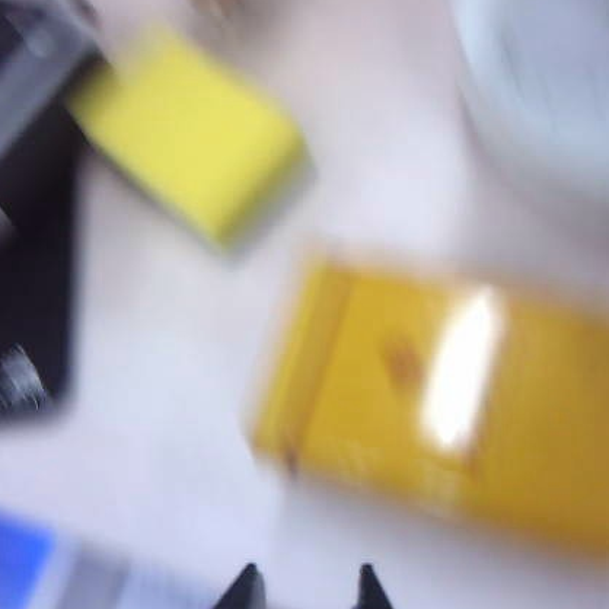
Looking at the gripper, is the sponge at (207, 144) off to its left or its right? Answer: Left.
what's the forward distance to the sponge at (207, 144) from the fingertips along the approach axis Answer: About 9.8 inches.
